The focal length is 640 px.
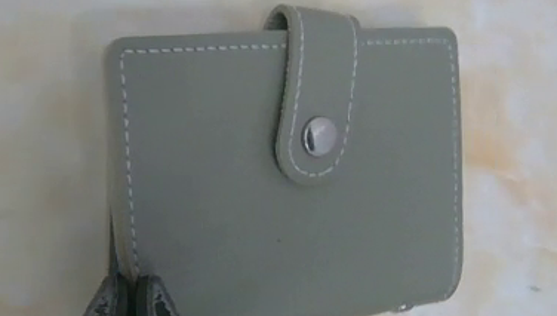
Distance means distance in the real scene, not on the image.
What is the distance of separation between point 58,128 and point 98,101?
1.2cm

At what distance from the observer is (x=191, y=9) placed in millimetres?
159

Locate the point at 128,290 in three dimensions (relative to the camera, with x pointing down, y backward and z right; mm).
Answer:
(28, -133, -32)

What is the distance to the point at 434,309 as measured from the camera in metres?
0.220

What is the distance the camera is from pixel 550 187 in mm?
247

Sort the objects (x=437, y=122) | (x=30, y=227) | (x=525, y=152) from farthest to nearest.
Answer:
(x=525, y=152)
(x=437, y=122)
(x=30, y=227)

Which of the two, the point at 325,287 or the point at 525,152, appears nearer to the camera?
the point at 325,287

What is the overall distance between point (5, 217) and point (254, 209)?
0.059 m

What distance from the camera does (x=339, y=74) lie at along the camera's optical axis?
0.162m

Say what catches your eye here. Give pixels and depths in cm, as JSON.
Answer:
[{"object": "card holder", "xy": [295, 192], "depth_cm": 16.3}]

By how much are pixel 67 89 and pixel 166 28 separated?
29 mm

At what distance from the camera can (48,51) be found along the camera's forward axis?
13.9 cm

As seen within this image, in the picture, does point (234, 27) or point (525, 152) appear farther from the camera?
point (525, 152)

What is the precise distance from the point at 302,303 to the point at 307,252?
0.013 meters

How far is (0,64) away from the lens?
133mm

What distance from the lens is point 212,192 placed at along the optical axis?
154 millimetres

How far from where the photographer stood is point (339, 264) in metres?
0.170

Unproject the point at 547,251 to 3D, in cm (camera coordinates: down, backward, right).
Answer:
(3.4, -25.0, 9.4)
